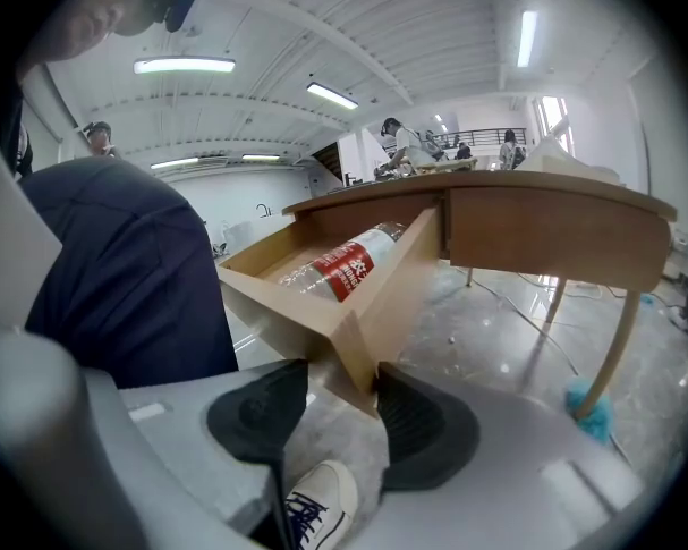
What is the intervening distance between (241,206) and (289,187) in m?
2.129

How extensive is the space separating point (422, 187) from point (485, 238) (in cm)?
11.0

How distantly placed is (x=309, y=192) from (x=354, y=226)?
760.8cm

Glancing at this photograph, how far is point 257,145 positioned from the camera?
3878 millimetres

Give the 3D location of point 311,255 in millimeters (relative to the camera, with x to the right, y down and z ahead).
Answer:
(-72, -42, 366)

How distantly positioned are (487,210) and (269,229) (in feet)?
8.706

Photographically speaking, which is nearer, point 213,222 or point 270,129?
point 270,129

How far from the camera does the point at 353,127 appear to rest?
384.6cm

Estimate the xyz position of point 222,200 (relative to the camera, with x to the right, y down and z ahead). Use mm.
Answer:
(-3805, -2371, 4459)

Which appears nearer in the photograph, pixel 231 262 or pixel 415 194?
pixel 415 194

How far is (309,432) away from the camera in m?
0.329

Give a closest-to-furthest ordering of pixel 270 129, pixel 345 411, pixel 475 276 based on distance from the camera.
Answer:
pixel 345 411
pixel 475 276
pixel 270 129

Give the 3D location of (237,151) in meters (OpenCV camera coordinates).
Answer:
(-3.070, -3.598, 3.836)

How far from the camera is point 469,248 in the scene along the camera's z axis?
211 mm

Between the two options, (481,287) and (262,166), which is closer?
(481,287)

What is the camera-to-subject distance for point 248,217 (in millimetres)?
5215

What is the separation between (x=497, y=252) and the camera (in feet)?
0.614

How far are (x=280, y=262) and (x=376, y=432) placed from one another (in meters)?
0.460

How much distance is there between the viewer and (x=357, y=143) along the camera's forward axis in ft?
12.967

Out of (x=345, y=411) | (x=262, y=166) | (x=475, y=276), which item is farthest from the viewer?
(x=262, y=166)

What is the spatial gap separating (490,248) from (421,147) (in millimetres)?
2123

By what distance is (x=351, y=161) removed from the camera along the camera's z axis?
15.636 feet

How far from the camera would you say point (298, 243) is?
428mm
